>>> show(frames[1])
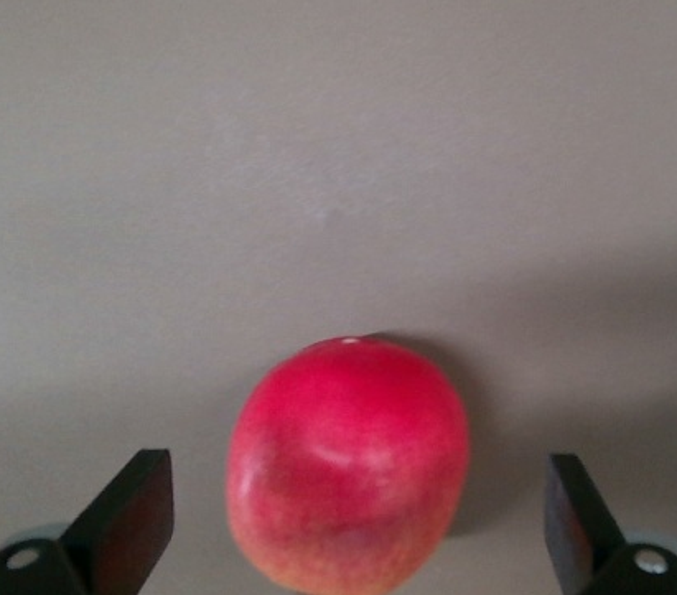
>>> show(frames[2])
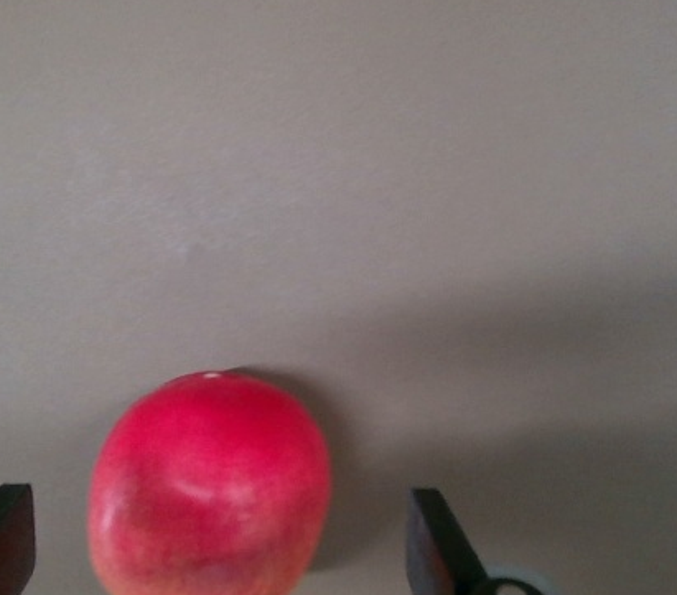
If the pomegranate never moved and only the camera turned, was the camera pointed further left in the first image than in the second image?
Yes.
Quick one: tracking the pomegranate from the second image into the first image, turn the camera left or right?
Right.
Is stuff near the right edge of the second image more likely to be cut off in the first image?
Yes.
